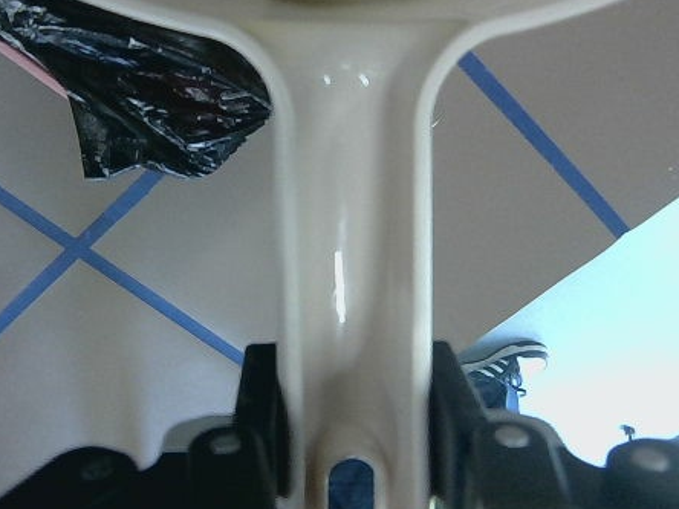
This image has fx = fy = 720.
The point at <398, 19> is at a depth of 146mm.
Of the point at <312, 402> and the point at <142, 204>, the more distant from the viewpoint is the point at <142, 204>.
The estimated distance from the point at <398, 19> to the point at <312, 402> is 80mm.
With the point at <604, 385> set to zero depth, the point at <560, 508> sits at -1526mm.
